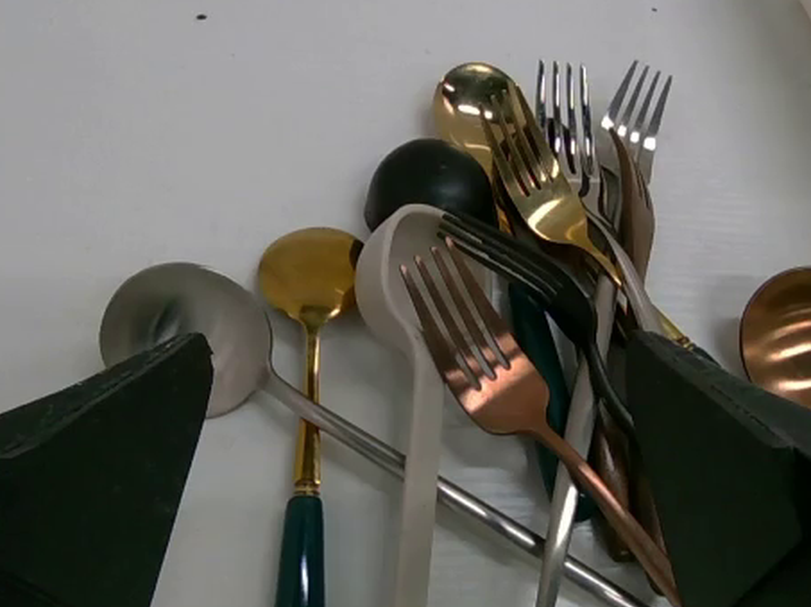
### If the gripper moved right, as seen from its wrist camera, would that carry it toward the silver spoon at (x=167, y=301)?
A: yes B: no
B

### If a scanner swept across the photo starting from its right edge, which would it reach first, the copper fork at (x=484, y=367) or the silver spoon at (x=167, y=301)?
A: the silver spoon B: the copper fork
B

